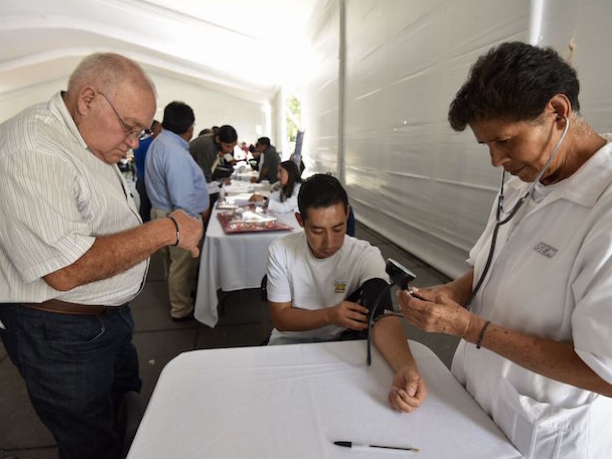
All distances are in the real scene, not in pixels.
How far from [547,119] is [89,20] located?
14.2m

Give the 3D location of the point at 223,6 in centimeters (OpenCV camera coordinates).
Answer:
(-175, -472, 795)

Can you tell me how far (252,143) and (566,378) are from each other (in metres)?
18.9

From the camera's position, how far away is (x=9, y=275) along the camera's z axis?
1.04m

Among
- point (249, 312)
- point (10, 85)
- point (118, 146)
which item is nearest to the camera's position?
point (118, 146)

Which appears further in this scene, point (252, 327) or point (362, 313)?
point (252, 327)

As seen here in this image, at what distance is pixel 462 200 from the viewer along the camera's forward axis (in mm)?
3119

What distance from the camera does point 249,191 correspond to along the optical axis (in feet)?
16.3

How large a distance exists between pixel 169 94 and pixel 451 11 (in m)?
16.5

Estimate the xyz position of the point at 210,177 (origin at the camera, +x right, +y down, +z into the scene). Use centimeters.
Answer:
(-115, -62, 449)

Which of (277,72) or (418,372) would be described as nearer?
(418,372)

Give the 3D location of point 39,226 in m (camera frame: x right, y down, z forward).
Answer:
(-0.66, -0.01, 0.93)

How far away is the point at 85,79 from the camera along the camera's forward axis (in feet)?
3.56

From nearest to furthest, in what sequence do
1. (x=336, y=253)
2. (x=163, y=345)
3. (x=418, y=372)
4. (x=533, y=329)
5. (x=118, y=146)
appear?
(x=533, y=329) < (x=418, y=372) < (x=118, y=146) < (x=336, y=253) < (x=163, y=345)

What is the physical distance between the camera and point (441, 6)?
3.21 m

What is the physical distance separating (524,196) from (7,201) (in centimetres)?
126

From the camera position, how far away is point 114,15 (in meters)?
10.6

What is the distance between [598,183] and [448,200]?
2706 millimetres

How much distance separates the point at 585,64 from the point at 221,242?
7.73 feet

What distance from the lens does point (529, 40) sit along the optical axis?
2.21 m

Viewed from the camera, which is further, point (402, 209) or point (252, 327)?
point (402, 209)

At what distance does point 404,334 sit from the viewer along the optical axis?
3.65 feet

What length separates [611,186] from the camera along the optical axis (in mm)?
689
